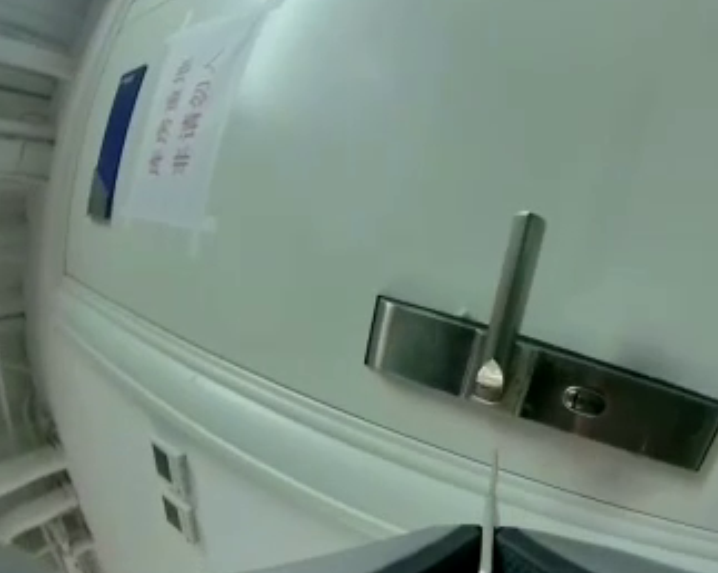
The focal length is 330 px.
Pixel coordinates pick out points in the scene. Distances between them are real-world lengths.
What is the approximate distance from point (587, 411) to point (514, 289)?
0.125m

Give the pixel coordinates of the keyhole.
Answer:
(581,398)

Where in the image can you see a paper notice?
(201, 114)

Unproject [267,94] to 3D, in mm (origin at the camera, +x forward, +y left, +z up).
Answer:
(394, 113, 217)

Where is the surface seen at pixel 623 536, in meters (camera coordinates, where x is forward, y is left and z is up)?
(0.182, -0.221, -0.224)

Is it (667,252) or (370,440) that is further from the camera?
(370,440)

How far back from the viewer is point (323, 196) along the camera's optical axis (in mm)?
347

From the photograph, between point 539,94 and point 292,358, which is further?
point 292,358

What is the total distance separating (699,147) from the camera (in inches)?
6.75

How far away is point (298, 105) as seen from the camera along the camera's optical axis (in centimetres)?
36.8

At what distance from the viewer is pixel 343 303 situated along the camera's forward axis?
1.099ft

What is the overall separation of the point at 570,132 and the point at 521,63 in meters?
0.078

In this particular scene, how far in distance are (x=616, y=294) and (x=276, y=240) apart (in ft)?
1.083

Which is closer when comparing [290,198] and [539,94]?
[539,94]

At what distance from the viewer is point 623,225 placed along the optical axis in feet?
0.672

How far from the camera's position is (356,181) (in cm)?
32.8

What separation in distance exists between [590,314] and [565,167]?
0.394 ft

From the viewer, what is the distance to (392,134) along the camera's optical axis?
31.0 cm

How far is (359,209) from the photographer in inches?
12.85
